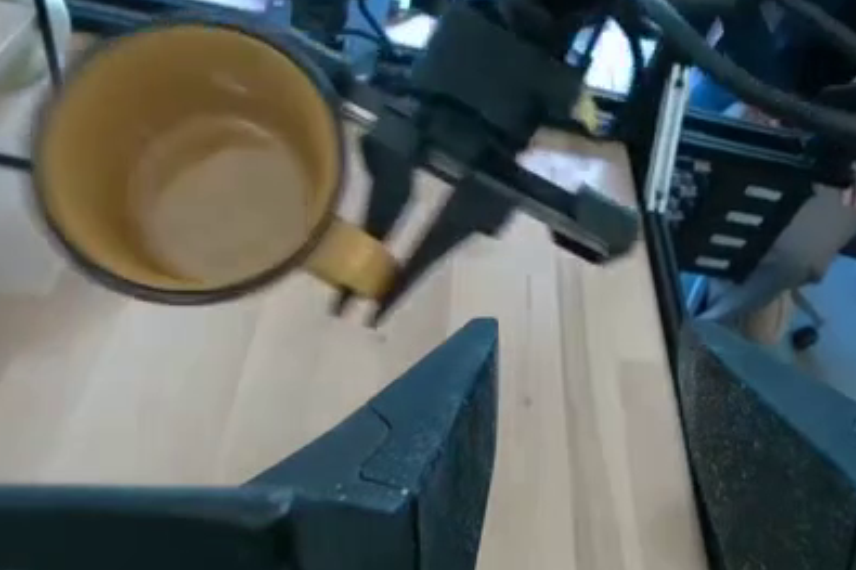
**how far the yellow mug from gripper fingers
No need to be exact. Tell me briefly.**
I estimate 25 centimetres.

